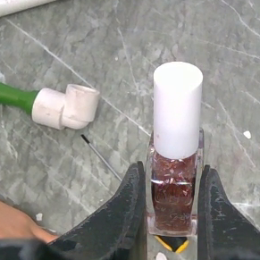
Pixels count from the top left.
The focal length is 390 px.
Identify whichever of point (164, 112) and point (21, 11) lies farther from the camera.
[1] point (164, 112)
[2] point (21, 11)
2
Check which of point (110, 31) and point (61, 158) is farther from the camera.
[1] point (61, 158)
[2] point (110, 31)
2
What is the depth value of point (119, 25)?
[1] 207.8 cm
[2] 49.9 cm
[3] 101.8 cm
2
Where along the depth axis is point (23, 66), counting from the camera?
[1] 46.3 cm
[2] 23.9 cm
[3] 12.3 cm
1
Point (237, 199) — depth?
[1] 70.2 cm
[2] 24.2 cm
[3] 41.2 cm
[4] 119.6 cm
3
